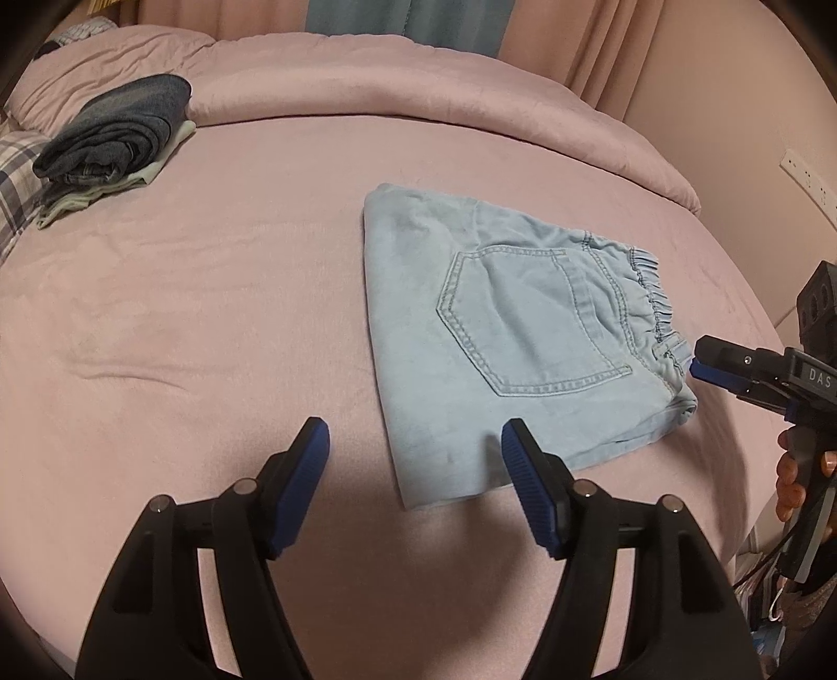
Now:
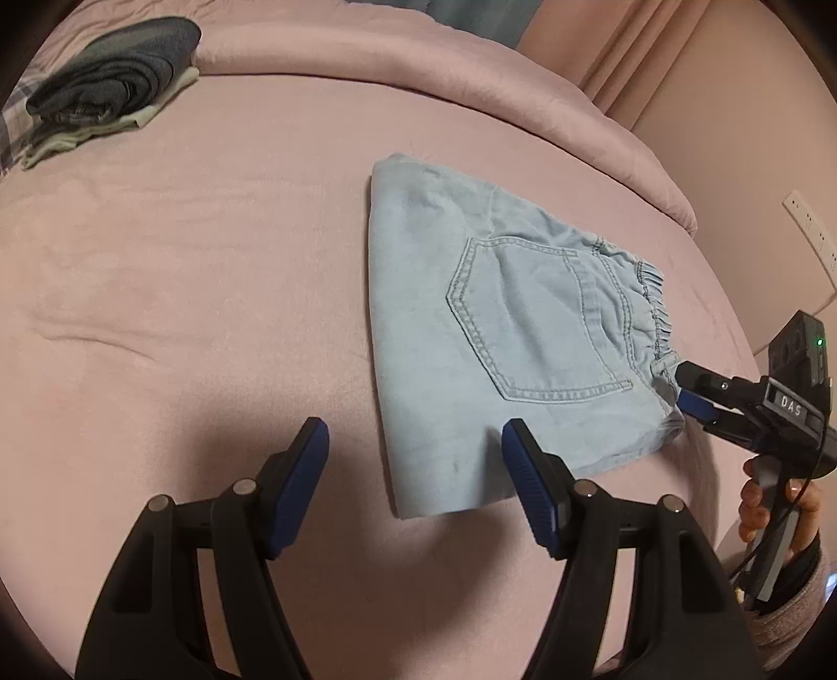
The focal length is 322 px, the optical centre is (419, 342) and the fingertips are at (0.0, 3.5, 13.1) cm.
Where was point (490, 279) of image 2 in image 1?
[479, 288]
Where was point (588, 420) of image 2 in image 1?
[583, 407]
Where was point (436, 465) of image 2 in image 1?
[431, 458]
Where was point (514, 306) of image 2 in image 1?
[504, 310]
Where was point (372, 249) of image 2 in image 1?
[368, 275]
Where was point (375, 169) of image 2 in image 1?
[366, 200]
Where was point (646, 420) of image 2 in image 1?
[648, 403]
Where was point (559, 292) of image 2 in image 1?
[549, 290]
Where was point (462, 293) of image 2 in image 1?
[450, 303]
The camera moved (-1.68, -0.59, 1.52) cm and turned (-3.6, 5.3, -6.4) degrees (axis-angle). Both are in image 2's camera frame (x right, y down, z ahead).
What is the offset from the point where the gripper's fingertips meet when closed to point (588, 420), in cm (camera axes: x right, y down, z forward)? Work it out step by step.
In image 1: (583, 407)
Lens distortion: large, but it mostly cancels out here
With the camera's turn undone = (583, 407) rotated by (3.6, -5.3, 6.4) degrees = (539, 399)
Disparity in x = 539 - 588 = -49 px
Pixels from centre = 539 - 419 = 120 px
Depth = (focal length * move right - pixels from centre * move ahead) / disparity = (322 * (-1.68) - 120 * 1.52) / (-49) = (-540.96 - 182.4) / (-49) = -723.36 / (-49) = 14.8 cm
Right of the camera: about 8.9 cm
Down from the camera: about 4.1 cm
Offset = (right, down, depth) - fingertips = (8.9, 4.1, 14.8) - (0.0, 3.5, 13.1) = (8.9, 0.6, 1.7) cm
Between the fingers? no
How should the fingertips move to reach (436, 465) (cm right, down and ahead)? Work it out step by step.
In image 1: (431, 458)
Lens distortion: small
With the camera's turn undone = (431, 458) rotated by (3.6, -5.3, 6.4) degrees = (390, 435)
Disparity in x = 390 - 436 = -46 px
Pixels from centre = 390 - 419 = -29 px
Depth = (focal length * move right - pixels from centre * move ahead) / disparity = (322 * (-1.68) - (-29) * 1.52) / (-46) = (-540.96 - (-44.08)) / (-46) = -496.88 / (-46) = 10.8 cm
Right of the camera: about 0.6 cm
Down from the camera: about 4.4 cm
Offset = (right, down, depth) - fingertips = (0.6, 4.4, 10.8) - (0.0, 3.5, 13.1) = (0.6, 0.9, -2.3) cm
Between the fingers? yes
